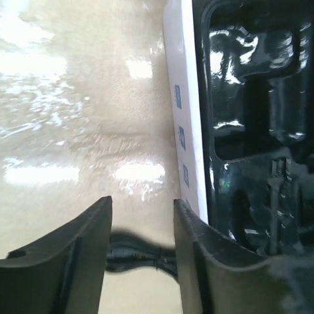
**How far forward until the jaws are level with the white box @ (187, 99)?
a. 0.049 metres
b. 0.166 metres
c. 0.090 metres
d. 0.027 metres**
a

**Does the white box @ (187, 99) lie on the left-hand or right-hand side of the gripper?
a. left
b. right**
b

